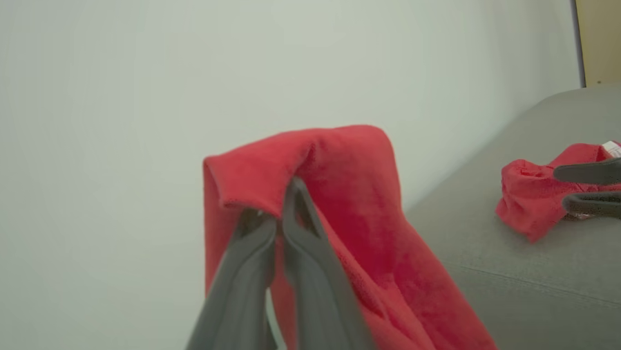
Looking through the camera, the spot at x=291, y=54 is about 53.9 cm away.
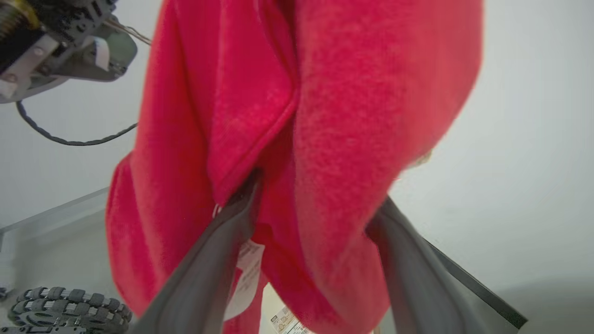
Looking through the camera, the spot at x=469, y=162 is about 47.5 cm away.
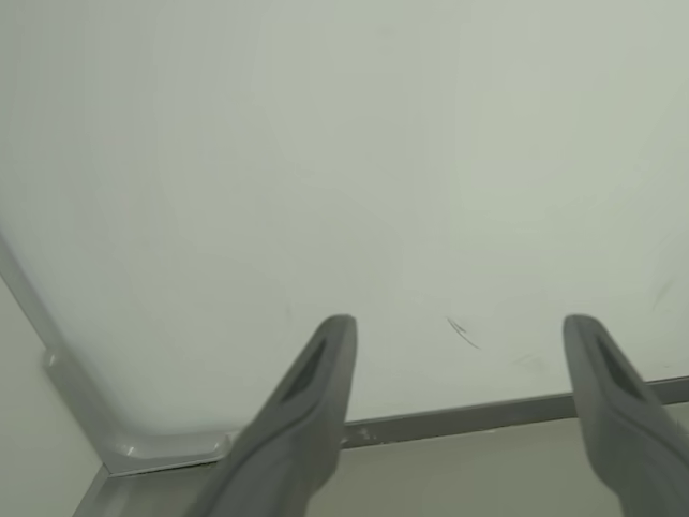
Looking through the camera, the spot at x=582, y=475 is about 59.8 cm away.
